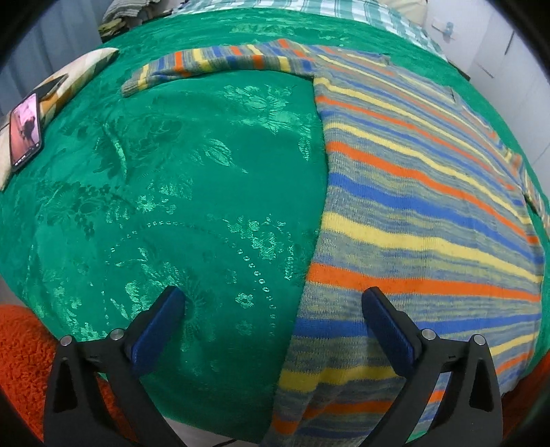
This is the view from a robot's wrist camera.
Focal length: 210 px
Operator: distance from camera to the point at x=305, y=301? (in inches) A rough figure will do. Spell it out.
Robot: four inches
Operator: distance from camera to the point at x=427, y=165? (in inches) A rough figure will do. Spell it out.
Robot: five inches
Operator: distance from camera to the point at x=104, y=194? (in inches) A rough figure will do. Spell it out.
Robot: four inches
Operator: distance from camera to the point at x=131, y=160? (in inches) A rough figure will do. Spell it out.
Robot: five inches
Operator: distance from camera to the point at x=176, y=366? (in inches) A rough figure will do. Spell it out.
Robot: three inches
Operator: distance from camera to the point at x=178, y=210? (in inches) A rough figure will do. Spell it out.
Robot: four inches
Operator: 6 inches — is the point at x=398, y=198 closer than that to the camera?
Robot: yes
